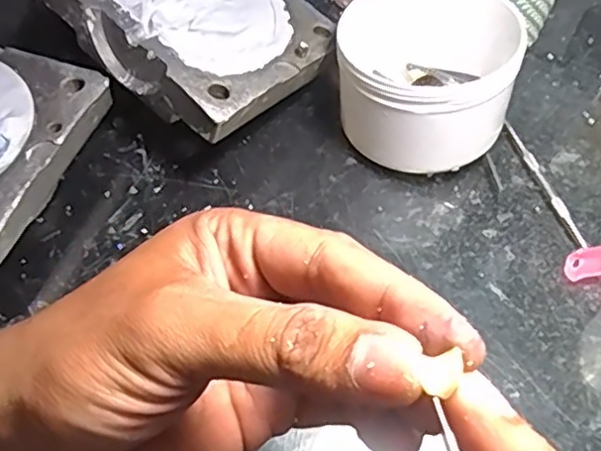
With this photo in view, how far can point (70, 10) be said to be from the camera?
0.327 m

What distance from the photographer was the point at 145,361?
6.08 inches

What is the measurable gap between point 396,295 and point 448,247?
0.622 feet

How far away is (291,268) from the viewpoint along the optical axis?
0.172 m

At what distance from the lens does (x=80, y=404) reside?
15.7cm

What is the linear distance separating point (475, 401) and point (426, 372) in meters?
0.012

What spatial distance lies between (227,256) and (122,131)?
0.206 meters

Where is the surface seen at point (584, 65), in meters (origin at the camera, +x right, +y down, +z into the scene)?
(0.179, -0.100, 0.415)

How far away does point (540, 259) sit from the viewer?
332 millimetres

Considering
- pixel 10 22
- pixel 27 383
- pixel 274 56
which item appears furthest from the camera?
pixel 10 22

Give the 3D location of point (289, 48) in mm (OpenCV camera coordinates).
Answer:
(-6, -95, 348)

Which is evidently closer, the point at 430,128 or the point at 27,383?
the point at 27,383

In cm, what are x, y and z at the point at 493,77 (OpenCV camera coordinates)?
(9.1, -7.0, 31.1)

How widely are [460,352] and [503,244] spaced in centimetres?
21.1

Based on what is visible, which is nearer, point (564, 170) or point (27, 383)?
point (27, 383)

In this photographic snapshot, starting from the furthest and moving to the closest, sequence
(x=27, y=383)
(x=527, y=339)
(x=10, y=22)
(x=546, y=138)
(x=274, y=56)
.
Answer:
1. (x=10, y=22)
2. (x=546, y=138)
3. (x=274, y=56)
4. (x=527, y=339)
5. (x=27, y=383)

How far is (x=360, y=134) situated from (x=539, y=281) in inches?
4.65

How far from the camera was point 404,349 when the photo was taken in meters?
0.141

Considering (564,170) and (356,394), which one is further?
(564,170)

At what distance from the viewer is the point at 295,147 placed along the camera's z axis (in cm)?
36.5

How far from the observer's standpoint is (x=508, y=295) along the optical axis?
31.9 cm

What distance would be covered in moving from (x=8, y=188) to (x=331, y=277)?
19.2 centimetres

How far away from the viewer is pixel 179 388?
157 mm
